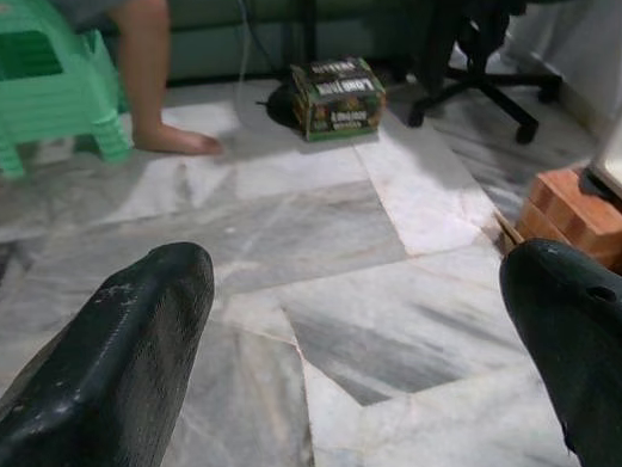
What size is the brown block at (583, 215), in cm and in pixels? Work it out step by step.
Real span ≈ 21.5 cm
Edge pixels: (539, 175), (621, 250)
Apparent span = √((621 - 539)² + (250 - 175)²) = 111 px
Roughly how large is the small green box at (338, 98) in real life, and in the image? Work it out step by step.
Real span ≈ 25.7 cm
Edge pixels: (294, 104), (384, 92)
Apparent span = √((384 - 294)² + (104 - 92)²) = 91 px
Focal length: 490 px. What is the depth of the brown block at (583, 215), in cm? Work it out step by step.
Distance from the camera = focal length · real span / apparent span = 490 · 21.5 / 111 = 94.9 cm
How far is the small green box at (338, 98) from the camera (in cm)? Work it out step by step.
Distance from the camera = focal length · real span / apparent span = 490 · 25.7 / 91 = 138.4 cm
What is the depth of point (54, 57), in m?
1.19
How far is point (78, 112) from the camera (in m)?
1.21
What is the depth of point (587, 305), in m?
0.07
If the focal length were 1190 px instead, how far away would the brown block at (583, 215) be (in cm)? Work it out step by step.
Distance from the camera = focal length · real span / apparent span = 1190 · 21.5 / 111 = 230.5 cm
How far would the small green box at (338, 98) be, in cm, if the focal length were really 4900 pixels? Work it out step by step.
Distance from the camera = focal length · real span / apparent span = 4900 · 25.7 / 91 = 1383.8 cm
